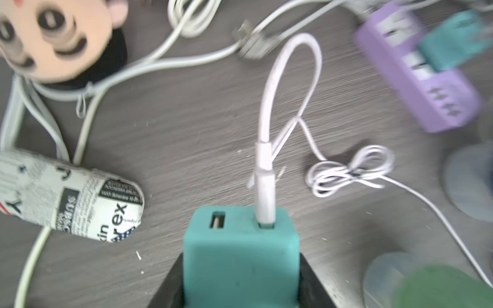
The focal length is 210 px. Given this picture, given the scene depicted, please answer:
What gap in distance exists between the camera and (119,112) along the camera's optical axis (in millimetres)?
250

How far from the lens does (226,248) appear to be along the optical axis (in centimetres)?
6.7

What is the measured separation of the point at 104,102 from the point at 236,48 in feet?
0.575

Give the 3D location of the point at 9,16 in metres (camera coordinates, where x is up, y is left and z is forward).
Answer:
(0.107, 0.197, 0.162)

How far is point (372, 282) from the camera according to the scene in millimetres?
232

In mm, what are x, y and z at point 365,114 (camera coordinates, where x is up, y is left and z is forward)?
(47, -148, 271)

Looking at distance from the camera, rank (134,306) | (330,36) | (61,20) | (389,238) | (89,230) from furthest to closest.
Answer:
(330,36) → (389,238) → (134,306) → (89,230) → (61,20)

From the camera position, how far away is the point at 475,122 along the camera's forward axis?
27.8cm

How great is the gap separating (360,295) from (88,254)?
30.7 cm

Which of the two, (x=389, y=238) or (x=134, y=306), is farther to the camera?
(x=389, y=238)

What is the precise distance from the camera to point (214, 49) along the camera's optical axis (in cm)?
26.8

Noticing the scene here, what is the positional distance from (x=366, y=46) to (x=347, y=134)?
0.355 ft

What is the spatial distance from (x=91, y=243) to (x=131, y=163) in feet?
0.307

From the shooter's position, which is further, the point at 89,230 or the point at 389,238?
the point at 389,238

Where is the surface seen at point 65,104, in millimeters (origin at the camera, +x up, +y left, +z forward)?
(57, 222, 246)

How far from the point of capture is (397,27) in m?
0.251

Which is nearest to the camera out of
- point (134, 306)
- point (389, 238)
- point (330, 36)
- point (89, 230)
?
point (89, 230)

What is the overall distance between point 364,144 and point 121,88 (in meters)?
0.309

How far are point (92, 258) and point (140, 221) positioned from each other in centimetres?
7.4

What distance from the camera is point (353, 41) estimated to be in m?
0.282

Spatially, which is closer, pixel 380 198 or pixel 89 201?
pixel 89 201

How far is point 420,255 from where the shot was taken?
0.835 feet

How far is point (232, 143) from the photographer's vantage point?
256 millimetres
